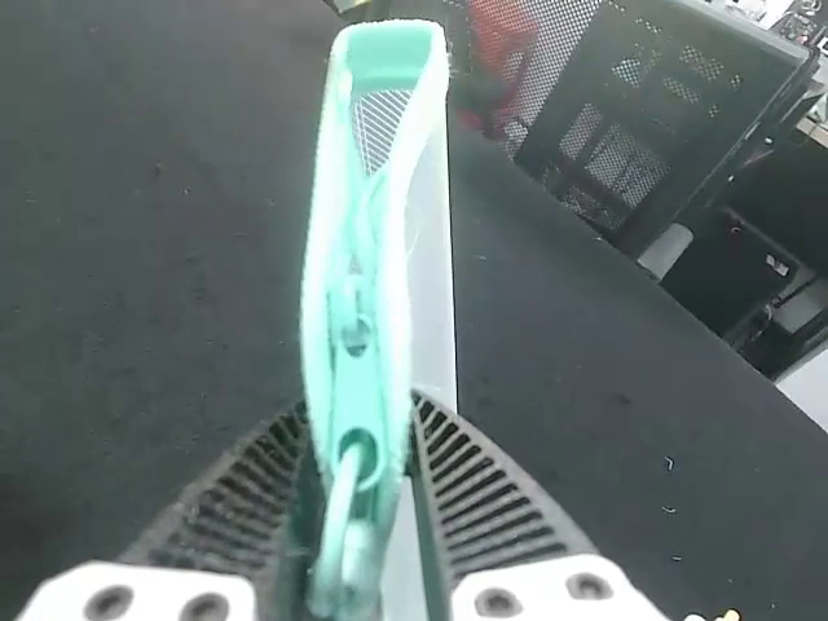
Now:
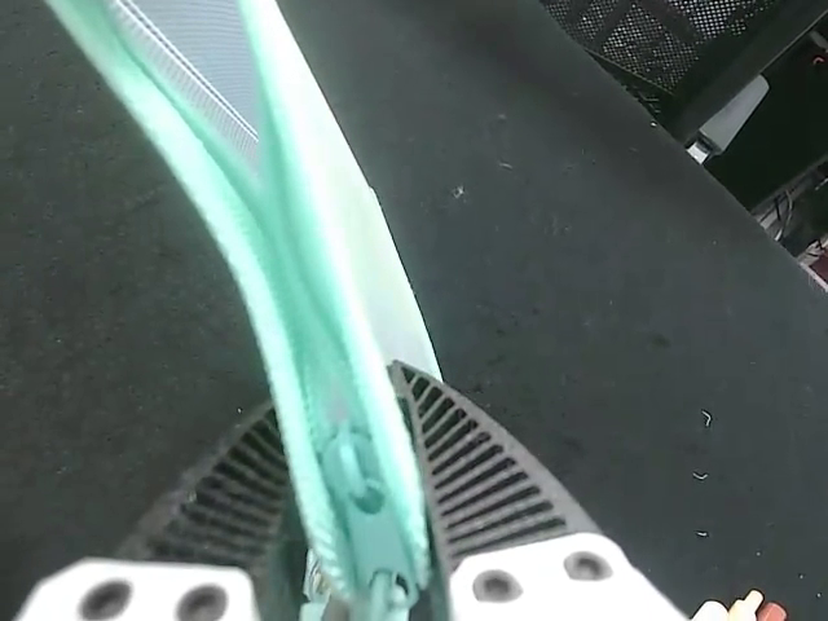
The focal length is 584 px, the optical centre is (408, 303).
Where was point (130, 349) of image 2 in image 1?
[170, 367]
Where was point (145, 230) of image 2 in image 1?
[187, 277]
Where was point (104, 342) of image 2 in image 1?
[148, 360]
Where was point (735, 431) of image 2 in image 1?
[695, 474]
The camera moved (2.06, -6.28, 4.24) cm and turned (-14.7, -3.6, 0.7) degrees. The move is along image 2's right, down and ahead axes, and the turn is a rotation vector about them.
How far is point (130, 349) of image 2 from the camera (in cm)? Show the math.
Match in image 1: (170, 367)
Lens distortion: small
Corrected for the turn = (170, 367) rotated by (14.7, 3.6, -0.7) degrees = (211, 219)
Parallax in y = 219 - 349 = -130 px
Pixels from centre = 219 - 303 = -84 px
Depth = (focal length * move down - pixels from centre * move ahead) / parallax = (584 * (-6.28) - (-84) * 4.24) / (-130) = (-3667.52 - (-356.16)) / (-130) = -3311.36 / (-130) = 25.5 cm
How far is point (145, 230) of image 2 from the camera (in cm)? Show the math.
Match in image 1: (187, 277)
Lens distortion: small
Corrected for the turn = (187, 277) rotated by (14.7, 3.6, -0.7) degrees = (218, 127)
Parallax in y = 127 - 230 = -103 px
Pixels from centre = 127 - 303 = -176 px
Depth = (focal length * move down - pixels from centre * move ahead) / parallax = (584 * (-6.28) - (-176) * 4.24) / (-103) = (-3667.52 - (-746.24)) / (-103) = -2921.28 / (-103) = 28.4 cm
